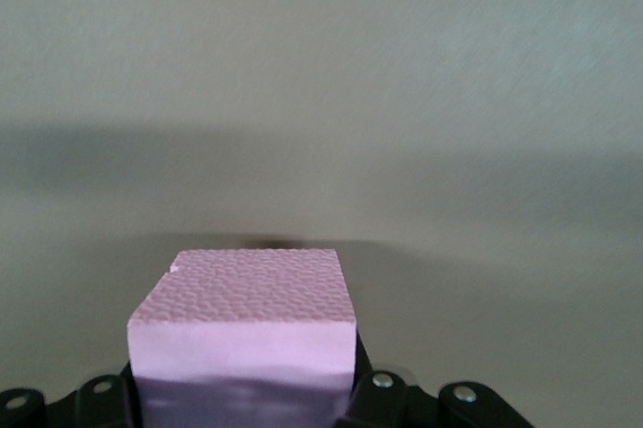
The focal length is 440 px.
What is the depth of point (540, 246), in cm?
19.9
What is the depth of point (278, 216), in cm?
20.5
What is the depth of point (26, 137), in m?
0.204
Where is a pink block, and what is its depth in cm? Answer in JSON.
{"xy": [243, 333], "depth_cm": 11.6}
